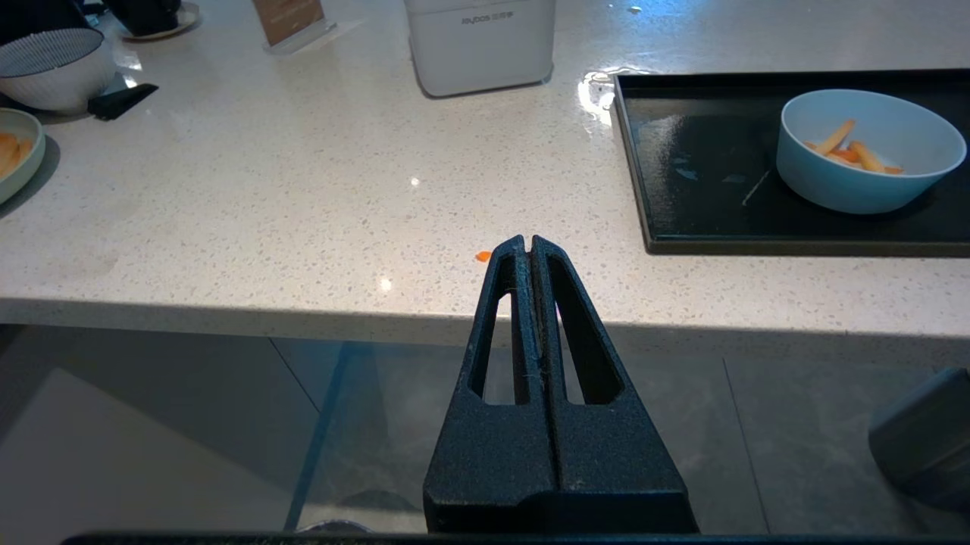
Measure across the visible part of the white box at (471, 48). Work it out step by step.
Physical size ~ 14.2 cm
Edges: (411, 48), (552, 48)
Apparent size = 552 - 411 = 141 px
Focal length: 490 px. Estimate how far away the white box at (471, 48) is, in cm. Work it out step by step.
Depth = focal length * physical size / apparent size = 490 * 14.2 / 141 = 49.3 cm
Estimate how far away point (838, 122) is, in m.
0.425
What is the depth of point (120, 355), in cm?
52.3
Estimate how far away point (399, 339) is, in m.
0.360
